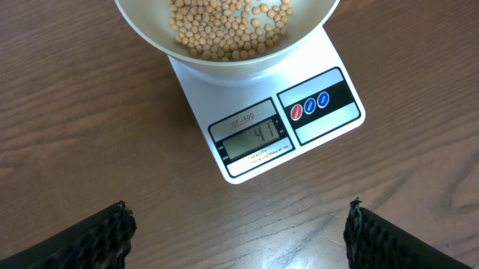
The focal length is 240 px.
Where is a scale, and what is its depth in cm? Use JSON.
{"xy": [270, 114], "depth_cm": 23.3}
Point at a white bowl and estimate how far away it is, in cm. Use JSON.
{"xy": [145, 13], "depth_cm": 19.5}
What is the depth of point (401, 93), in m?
0.252
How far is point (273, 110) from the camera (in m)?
0.233
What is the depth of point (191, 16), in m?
0.217
